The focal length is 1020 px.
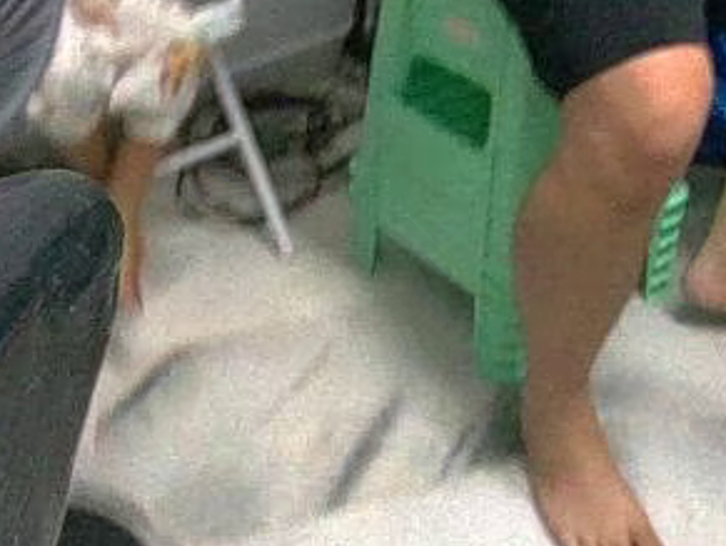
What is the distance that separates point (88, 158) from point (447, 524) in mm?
555

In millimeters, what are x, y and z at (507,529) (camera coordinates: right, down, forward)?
(152, 268, 1090)

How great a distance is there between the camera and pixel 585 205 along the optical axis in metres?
0.910

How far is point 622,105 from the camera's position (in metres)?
0.848

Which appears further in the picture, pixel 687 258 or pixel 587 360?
pixel 687 258

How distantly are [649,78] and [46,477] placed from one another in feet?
2.701

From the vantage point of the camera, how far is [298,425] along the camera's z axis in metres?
1.195

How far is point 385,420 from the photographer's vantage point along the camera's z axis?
1.207 metres

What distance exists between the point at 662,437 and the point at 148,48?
0.737 m

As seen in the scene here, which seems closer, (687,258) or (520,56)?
(520,56)

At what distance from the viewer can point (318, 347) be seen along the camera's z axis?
129.8 centimetres

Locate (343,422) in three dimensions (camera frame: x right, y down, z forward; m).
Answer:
(-0.023, 0.173, 1.201)

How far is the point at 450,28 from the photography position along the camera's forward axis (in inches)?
44.73

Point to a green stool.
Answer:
(447, 91)

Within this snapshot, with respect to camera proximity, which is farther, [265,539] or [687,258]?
[687,258]

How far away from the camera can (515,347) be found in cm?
121.6

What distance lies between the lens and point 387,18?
1.211 metres

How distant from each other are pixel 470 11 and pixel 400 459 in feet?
1.668
